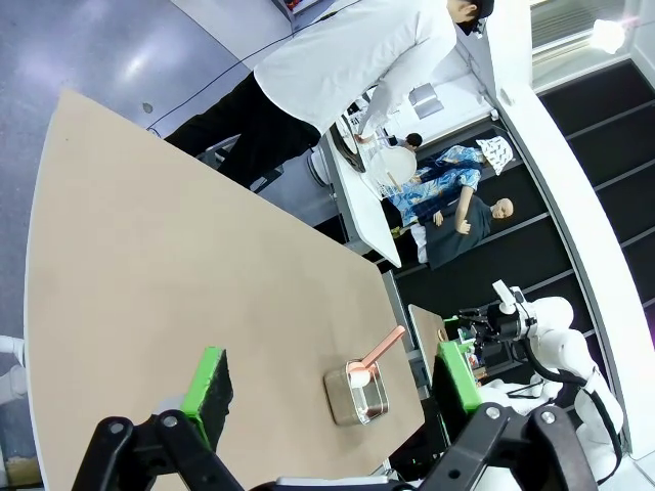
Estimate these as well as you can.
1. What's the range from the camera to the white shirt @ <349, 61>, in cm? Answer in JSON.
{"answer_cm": 104.2}
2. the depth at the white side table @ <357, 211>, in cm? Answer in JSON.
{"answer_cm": 146.8}
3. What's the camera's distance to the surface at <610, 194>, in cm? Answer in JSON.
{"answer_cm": 252.1}
